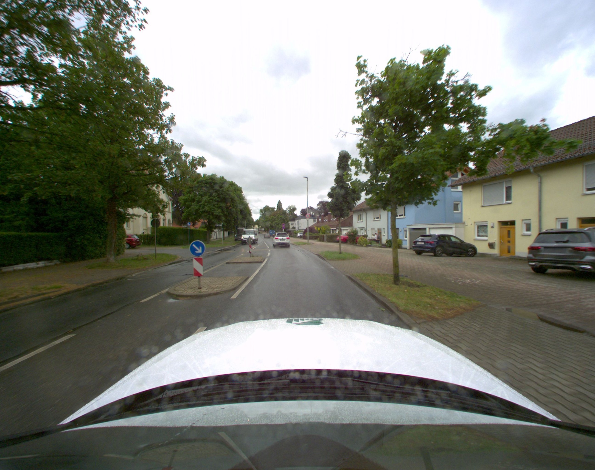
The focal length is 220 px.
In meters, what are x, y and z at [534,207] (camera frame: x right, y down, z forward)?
(13.78, -1.53, 13.17)

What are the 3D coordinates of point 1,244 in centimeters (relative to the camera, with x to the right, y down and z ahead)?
(-1274, 43, 944)

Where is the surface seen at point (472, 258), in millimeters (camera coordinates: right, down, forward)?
(10144, 1468, 13225)

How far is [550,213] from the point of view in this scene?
12.4 metres

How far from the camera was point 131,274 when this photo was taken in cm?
982

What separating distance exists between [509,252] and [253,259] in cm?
1660

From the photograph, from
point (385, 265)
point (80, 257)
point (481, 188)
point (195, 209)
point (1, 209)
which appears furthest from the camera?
point (195, 209)

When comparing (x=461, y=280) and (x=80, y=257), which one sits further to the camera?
(x=80, y=257)

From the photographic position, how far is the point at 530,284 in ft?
21.6

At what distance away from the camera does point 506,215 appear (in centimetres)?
1468

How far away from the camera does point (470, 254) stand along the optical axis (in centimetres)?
1444

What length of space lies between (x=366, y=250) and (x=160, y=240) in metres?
24.8

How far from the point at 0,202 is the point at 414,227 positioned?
979 inches

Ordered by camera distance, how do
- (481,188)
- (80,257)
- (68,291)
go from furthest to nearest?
1. (481,188)
2. (80,257)
3. (68,291)

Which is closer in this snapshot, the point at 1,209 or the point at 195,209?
the point at 1,209

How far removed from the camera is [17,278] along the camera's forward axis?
818 cm

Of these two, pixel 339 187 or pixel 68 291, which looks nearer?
pixel 68 291

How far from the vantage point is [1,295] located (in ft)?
19.3

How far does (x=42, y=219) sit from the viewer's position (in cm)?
1210

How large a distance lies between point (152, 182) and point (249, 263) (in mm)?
6957

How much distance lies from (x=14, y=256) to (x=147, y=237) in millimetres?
17512

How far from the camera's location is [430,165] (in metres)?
5.58

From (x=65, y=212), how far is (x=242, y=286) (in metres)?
13.8
